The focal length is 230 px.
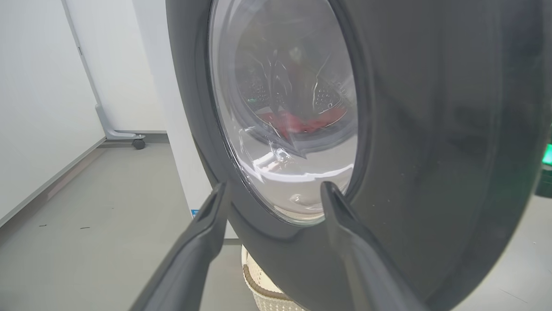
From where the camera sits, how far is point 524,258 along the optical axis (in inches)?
22.74

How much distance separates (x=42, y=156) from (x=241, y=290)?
894mm

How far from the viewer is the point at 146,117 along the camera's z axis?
1.068 meters

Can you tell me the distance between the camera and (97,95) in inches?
39.77

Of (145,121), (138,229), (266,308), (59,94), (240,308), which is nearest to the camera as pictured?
(266,308)

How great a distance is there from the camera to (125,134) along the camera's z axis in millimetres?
1113

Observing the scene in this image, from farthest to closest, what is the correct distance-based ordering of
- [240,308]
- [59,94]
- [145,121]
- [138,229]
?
[145,121] → [59,94] → [138,229] → [240,308]

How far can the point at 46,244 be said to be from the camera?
0.611 m

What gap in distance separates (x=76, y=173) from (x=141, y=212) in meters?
0.445

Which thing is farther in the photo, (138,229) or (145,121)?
(145,121)

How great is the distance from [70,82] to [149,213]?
26.16 inches

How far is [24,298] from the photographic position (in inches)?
18.84

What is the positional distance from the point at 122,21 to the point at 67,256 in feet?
2.684

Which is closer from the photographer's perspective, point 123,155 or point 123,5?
point 123,5

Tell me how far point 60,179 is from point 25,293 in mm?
530

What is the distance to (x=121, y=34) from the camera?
0.864 metres

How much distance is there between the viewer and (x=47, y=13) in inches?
29.24

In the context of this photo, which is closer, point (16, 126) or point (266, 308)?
point (266, 308)

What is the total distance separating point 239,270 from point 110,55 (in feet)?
3.190

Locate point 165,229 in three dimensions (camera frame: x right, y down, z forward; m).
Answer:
(-0.315, 0.212, 0.662)

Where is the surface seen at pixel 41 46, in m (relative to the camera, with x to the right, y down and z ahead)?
(-0.823, -0.381, 0.743)

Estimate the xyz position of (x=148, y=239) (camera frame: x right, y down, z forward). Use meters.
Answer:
(-0.348, 0.230, 0.630)

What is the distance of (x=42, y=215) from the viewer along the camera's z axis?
2.324 feet
